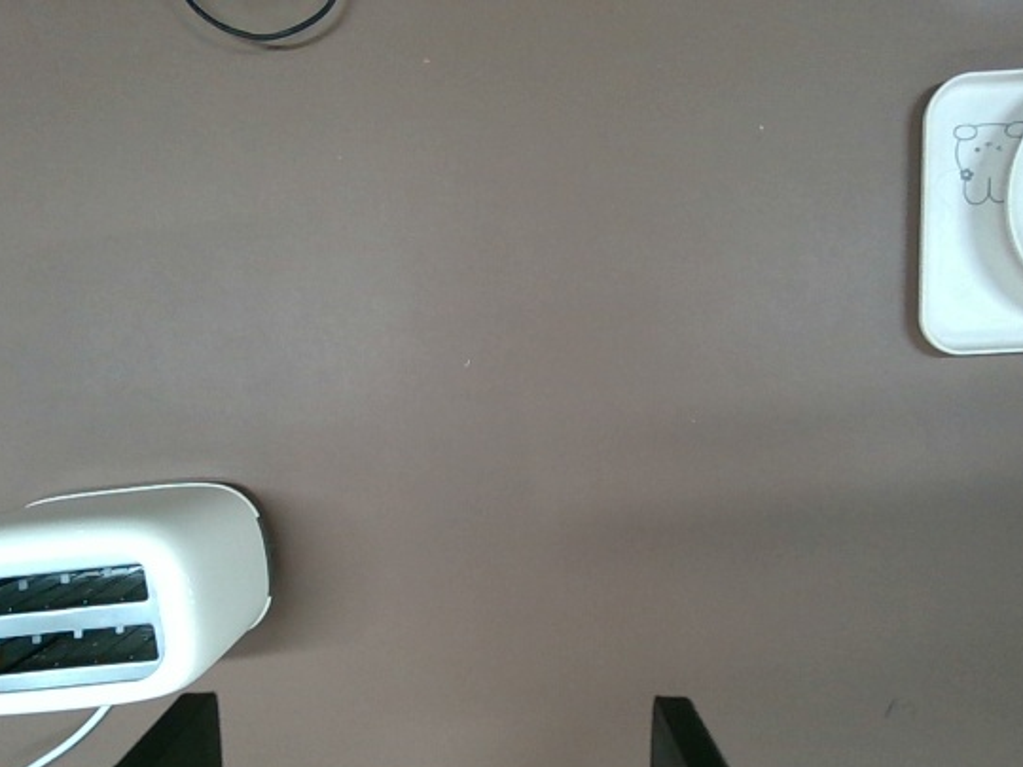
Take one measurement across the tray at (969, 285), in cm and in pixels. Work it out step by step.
Physical size: about 22.3 cm
Edge pixels: (1000, 72), (1000, 351)
Size in the image = 351 - 72 = 279 px
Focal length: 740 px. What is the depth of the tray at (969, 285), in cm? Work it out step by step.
Depth = focal length * physical size / size in the image = 740 * 22.3 / 279 = 59.1 cm
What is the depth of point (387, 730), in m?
0.66
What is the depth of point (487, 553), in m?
0.64
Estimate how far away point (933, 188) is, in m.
0.60
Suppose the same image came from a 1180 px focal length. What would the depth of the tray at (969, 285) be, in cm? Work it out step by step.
Depth = focal length * physical size / size in the image = 1180 * 22.3 / 279 = 94.3 cm
